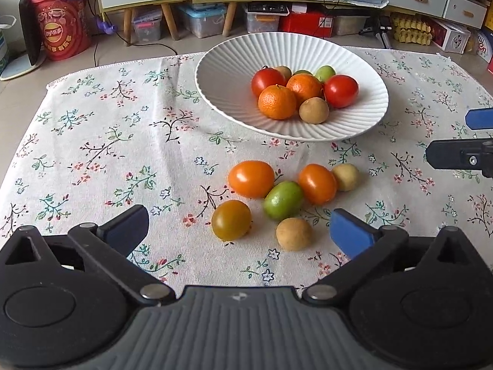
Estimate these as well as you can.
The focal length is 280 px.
would the yellow-orange tomato near [231, 219] be more than 0.63 inches across
Yes

Which one is closer up, the yellow-orange tomato near [231, 219] or the floral tablecloth near [115, 150]?
The yellow-orange tomato

How far should the jaws open to grab the green fruit near [283, 200]? Report lengths in inches. A rough figure will do. Say it as you would aloud.
One inch

At what distance from the camera does the green fruit near [283, 200] appear? Report lengths in inches. A rough figure will do. Say it as you would aloud.
Eight inches

Which of these two is further from the camera: the small brown fruit near [294, 234], the white ribbed bowl near [233, 97]?
The white ribbed bowl

Could you estimate how far the orange tomato near [252, 178] is from the camera? Report lengths in inches. A rough figure will do. Say it as you would aloud.
Nine inches

I want to know how far the red drum near [65, 28] is from the camera. Report lengths in inches. A rough figure will do. Say it as you would aloud.
Thirty-nine inches

